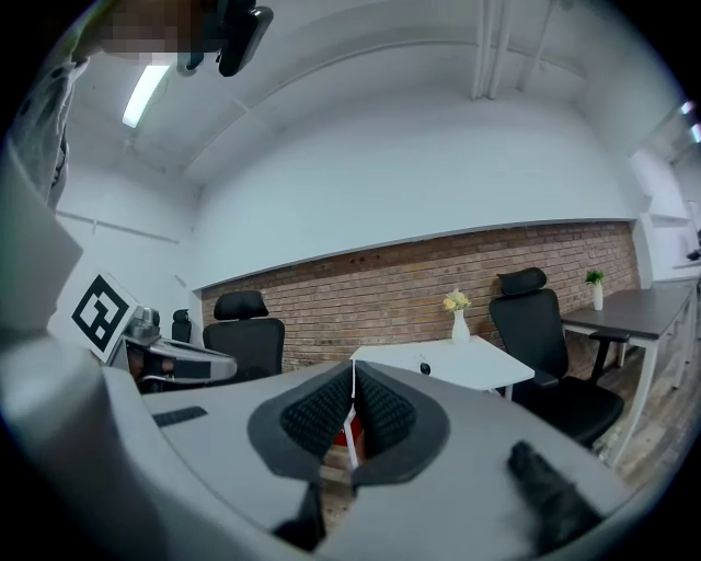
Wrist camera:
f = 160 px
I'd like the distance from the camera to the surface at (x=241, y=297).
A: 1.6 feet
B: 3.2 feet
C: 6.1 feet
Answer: B
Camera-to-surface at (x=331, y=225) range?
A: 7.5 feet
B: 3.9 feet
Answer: B
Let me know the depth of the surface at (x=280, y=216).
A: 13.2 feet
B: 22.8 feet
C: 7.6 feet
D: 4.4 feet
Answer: D
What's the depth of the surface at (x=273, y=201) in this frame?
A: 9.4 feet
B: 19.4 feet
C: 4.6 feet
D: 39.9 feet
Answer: C
